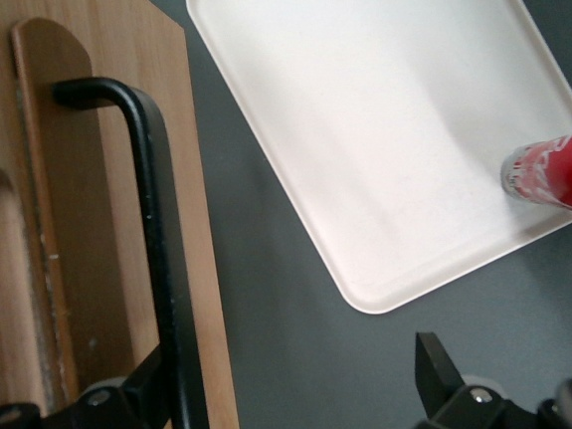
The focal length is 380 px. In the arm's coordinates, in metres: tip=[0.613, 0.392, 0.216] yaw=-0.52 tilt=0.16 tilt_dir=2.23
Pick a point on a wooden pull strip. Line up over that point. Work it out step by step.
Wooden pull strip: at (50, 216)
Spot straight below the gripper: (349, 244)
Offset right in the picture ≈ -0.071 m
Offset up in the picture ≈ 0.054 m
Picture right, in the arm's axes = (cos(yaw), sin(yaw)) = (cos(-0.52), sin(-0.52)) = (0.868, -0.497)
Picture up, in the arm's axes = (-sin(yaw), cos(yaw)) = (0.497, 0.868)
Move = offset right × picture right + offset up × picture up = -0.071 × (0.868, -0.497) + 0.054 × (0.497, 0.868) = (-0.035, 0.082) m
Target = tip + move = (0.613, 0.392) + (-0.035, 0.082) = (0.578, 0.474) m
Distance to move = √((-0.035)² + 0.082²) = 0.089 m
Already lined up (within 0.02 m)? 0.089 ≥ 0.02, so no
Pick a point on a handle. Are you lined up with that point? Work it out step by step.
Handle: at (159, 256)
Spot straight below the gripper: (349, 244)
Offset right in the picture ≈ -0.035 m
Offset up in the picture ≈ 0.041 m (as if seen from straight overhead; perspective puts the point's pixel below the landing spot)
Picture right, in the arm's axes = (cos(yaw), sin(yaw)) = (cos(-0.52), sin(-0.52)) = (0.868, -0.497)
Picture up, in the arm's axes = (-sin(yaw), cos(yaw)) = (0.497, 0.868)
Move = offset right × picture right + offset up × picture up = -0.035 × (0.868, -0.497) + 0.041 × (0.497, 0.868) = (-0.010, 0.053) m
Target = tip + move = (0.613, 0.392) + (-0.010, 0.053) = (0.603, 0.445) m
Distance to move = √((-0.010)² + 0.053²) = 0.054 m
Lined up (within 0.02 m)? 0.054 ≥ 0.02, so no
